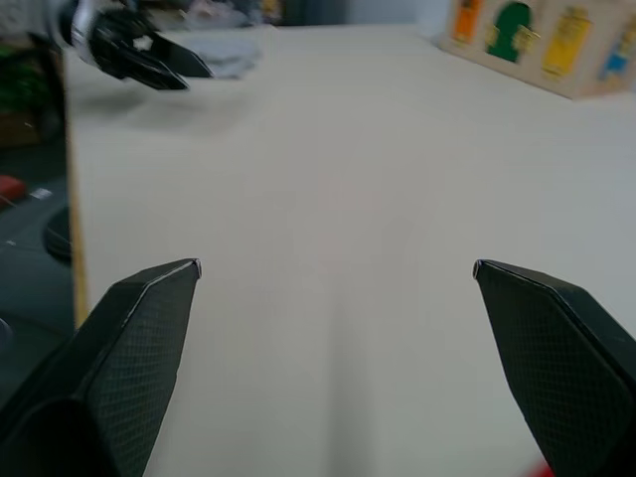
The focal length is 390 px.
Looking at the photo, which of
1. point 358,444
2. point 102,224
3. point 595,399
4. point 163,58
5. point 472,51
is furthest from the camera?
point 472,51

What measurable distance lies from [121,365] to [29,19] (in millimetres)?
455

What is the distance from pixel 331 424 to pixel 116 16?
1.336 feet

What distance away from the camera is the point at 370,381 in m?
0.18

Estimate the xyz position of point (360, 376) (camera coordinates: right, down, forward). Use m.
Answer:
(0.019, 0.066, 0.182)

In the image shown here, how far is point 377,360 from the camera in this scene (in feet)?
0.62

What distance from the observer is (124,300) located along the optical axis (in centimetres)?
6.9

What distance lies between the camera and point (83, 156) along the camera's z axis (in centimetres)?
33.2

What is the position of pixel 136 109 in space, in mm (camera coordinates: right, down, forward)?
(-194, -134, 408)

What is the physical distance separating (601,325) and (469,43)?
750 millimetres

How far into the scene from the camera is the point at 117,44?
35.8 cm

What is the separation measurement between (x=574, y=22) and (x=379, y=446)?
24.60 inches

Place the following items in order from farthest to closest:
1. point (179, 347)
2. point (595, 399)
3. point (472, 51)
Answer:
point (472, 51)
point (179, 347)
point (595, 399)

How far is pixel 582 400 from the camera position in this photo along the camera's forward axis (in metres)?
0.06

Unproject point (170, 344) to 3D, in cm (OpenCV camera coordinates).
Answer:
(-3.1, 2.3, 8.0)

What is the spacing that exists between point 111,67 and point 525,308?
416 mm

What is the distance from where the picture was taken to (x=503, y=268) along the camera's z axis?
0.298 feet

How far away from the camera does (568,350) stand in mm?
65

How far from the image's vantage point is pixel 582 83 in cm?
55.0

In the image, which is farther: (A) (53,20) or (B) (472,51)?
(B) (472,51)

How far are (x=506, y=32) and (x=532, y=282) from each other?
0.68 meters

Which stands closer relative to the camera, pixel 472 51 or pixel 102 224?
pixel 102 224

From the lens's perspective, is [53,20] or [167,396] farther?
[53,20]
